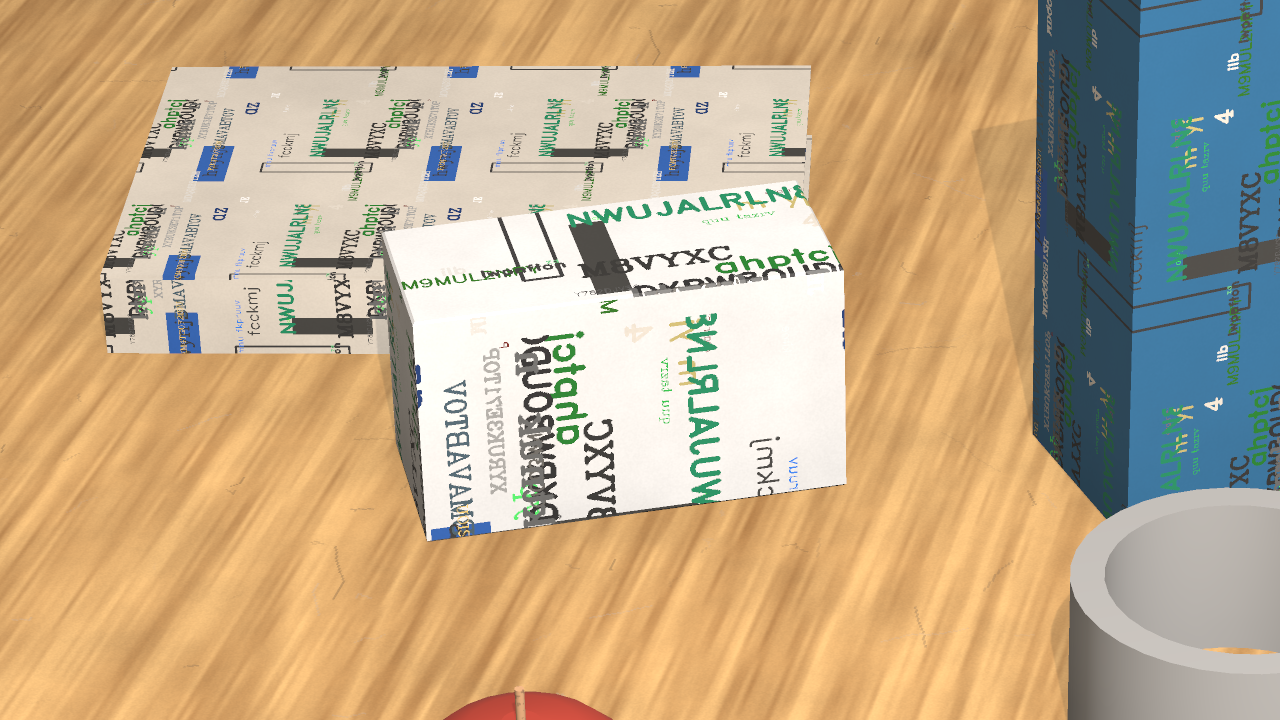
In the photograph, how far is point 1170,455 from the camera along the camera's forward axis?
132.1cm

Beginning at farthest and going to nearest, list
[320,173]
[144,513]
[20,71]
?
[20,71]
[320,173]
[144,513]

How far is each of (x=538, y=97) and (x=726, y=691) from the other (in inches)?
13.12

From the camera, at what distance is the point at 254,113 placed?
1.537 m

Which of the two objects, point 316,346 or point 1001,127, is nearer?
point 316,346

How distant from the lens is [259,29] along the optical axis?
1662mm

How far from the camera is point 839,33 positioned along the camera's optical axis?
5.389 ft

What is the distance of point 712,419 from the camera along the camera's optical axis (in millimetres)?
1344

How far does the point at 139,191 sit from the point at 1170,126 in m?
0.389

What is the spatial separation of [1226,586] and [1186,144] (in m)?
0.127

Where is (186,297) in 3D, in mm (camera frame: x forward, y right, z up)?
(1440, -146, 20)

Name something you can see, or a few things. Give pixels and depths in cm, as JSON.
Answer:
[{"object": "box", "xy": [616, 359], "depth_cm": 132.7}]

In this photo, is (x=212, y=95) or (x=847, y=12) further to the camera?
(x=847, y=12)

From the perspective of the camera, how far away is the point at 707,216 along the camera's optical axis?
1.359 m

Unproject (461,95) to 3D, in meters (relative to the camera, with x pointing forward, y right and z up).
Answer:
(1.544, -0.062, 0.092)

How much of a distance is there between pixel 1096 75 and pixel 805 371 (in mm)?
132

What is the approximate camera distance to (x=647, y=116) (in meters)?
1.526

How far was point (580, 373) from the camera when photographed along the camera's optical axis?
1327 mm
